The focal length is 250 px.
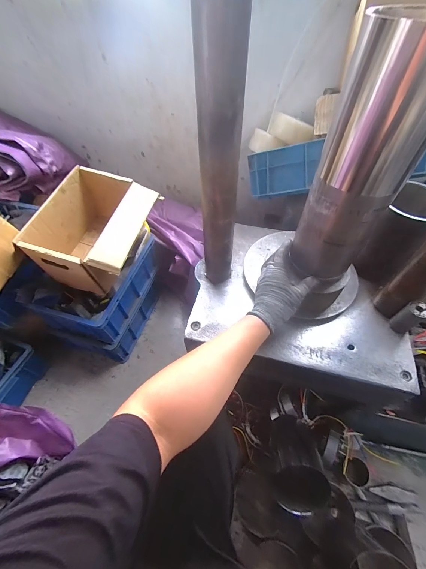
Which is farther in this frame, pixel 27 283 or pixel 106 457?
pixel 27 283

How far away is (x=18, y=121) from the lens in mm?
1001

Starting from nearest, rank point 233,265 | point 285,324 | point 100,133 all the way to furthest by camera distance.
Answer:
point 285,324
point 233,265
point 100,133

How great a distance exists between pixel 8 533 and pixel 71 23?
46.81 inches

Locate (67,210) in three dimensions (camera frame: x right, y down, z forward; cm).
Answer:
(-45.0, -22.8, 76.3)

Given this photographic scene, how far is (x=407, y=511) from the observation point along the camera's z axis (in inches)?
26.24

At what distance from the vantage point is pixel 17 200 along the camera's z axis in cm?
90.3

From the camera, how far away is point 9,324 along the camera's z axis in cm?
76.7

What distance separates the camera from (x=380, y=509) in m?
0.664

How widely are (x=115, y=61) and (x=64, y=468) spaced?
1.090 m

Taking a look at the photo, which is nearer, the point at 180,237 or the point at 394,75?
the point at 394,75

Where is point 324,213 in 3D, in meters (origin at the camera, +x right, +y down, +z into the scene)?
(0.172, -0.110, 0.379)

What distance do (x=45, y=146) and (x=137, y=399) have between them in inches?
38.85

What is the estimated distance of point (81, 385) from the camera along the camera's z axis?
90.3 cm

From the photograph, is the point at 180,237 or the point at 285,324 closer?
the point at 285,324

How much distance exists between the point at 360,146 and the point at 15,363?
1048 millimetres

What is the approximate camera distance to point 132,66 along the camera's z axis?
2.635 feet

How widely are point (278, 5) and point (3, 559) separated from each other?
1.065m

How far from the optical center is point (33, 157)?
0.843 m

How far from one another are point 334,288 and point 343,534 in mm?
553

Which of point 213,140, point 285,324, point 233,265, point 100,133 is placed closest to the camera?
point 213,140

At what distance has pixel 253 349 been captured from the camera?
1.410 ft

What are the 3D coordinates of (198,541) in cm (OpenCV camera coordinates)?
(-2.1, 36.8, 35.4)
